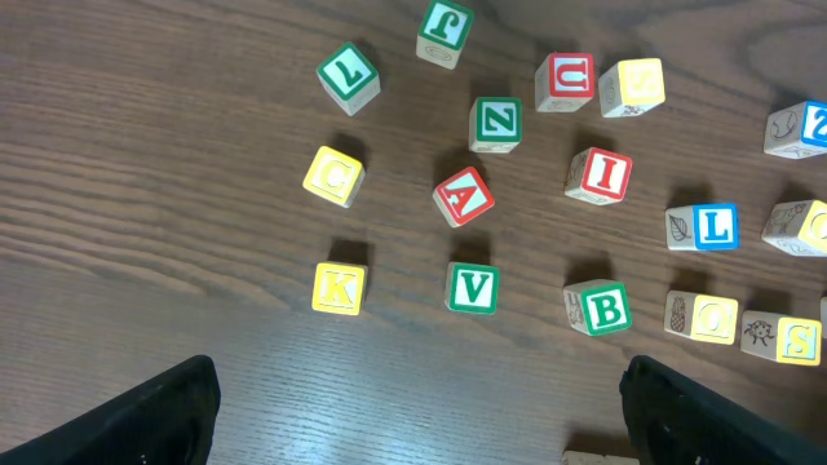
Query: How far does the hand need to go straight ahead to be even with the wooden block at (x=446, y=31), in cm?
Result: 23.3 centimeters
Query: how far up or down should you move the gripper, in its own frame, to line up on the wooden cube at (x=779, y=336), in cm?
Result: 11.0 centimeters down
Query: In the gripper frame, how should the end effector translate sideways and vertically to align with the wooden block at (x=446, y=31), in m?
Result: 0.020 meters right; 0.070 meters up
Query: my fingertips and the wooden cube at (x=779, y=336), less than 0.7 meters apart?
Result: yes
